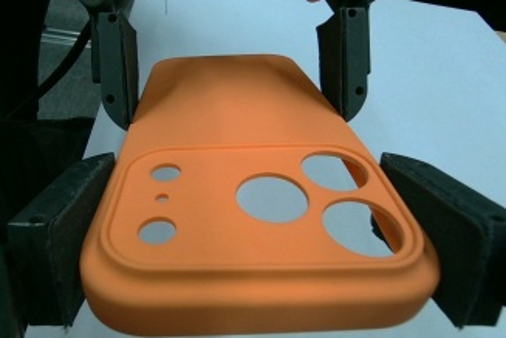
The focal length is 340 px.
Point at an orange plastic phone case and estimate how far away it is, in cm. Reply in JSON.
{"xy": [243, 275], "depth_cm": 6.1}
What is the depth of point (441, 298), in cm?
6.9
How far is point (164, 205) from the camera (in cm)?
7.4
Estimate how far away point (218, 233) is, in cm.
6.8
